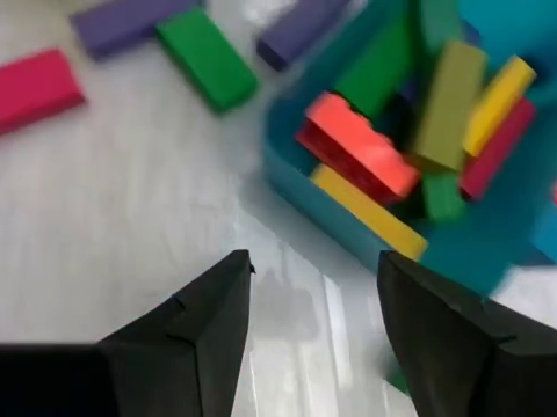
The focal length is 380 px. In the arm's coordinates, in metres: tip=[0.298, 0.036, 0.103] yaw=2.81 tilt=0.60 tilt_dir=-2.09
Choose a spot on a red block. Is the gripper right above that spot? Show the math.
Red block: at (14, 94)
Spot straight below the gripper: (271, 286)
Offset right in the image ~ -0.137 m
Offset up in the image ~ 0.096 m
Image right, in the arm's axes = (cos(yaw), sin(yaw)) = (cos(2.81), sin(2.81)) = (-0.946, 0.326)
Image up, in the arm's axes = (-sin(yaw), cos(yaw)) = (-0.326, -0.946)
Move = offset right * image right + offset up * image up = -0.137 * (-0.946, 0.326) + 0.096 * (-0.326, -0.946) = (0.098, -0.135) m
Goal = tip + move = (0.298, 0.036) + (0.098, -0.135) = (0.396, -0.099) m
Length of the move = sqrt(0.098**2 + (-0.135)**2) = 0.167 m
Lined up (within 0.02 m)? 0.167 >= 0.02, so no
